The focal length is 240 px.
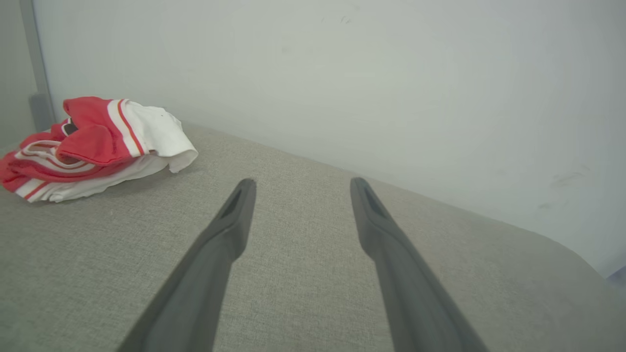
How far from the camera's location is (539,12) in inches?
18.31

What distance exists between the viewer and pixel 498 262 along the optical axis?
0.379 m

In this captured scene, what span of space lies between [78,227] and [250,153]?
0.251m

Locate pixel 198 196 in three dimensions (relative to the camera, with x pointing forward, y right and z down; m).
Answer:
(0.298, -0.141, 0.035)

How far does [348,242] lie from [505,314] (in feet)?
0.727

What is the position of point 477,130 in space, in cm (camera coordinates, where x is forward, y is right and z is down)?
(59.9, 42.0, -9.6)

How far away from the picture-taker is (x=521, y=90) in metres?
0.544

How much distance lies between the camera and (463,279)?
32.0cm

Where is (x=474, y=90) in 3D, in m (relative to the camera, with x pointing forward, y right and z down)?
(0.552, 0.383, -0.185)

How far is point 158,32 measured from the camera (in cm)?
53.3

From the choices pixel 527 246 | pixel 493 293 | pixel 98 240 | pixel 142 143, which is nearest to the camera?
pixel 98 240

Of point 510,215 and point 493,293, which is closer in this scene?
point 493,293

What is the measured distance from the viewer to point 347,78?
558 millimetres

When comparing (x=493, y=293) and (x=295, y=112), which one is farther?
(x=295, y=112)

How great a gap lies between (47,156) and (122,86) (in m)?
0.508

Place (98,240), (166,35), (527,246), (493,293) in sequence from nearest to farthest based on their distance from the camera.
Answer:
(98,240) < (493,293) < (527,246) < (166,35)

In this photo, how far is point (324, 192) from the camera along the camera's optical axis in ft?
1.285

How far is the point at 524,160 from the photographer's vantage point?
626mm

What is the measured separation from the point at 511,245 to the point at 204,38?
77.3cm

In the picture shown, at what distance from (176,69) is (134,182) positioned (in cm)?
39.9

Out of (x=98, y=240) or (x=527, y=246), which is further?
(x=527, y=246)

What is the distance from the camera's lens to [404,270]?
0.064m

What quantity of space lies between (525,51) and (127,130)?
2.457 feet
